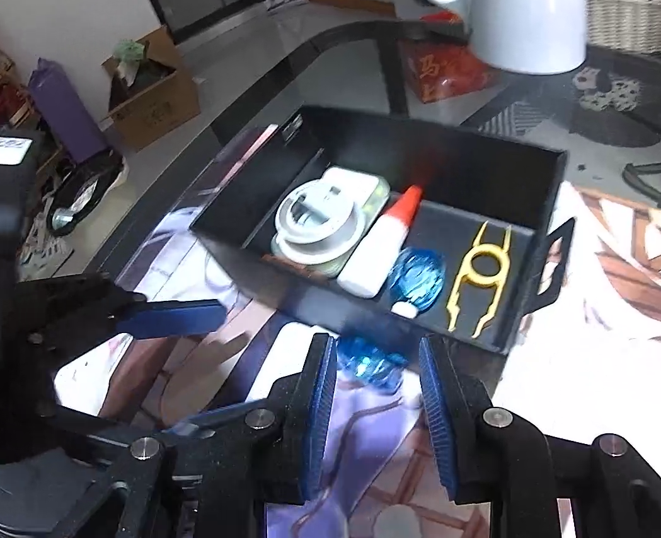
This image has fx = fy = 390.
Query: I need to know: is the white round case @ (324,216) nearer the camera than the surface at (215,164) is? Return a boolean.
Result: True
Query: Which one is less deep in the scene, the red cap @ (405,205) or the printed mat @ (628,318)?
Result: printed mat
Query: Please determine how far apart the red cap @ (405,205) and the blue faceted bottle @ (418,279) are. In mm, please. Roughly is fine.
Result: 53
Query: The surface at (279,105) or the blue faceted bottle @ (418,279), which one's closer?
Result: blue faceted bottle @ (418,279)
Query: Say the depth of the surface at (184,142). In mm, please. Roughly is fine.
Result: 1306
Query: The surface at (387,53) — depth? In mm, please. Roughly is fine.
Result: 439
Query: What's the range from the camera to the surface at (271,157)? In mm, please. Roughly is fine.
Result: 242
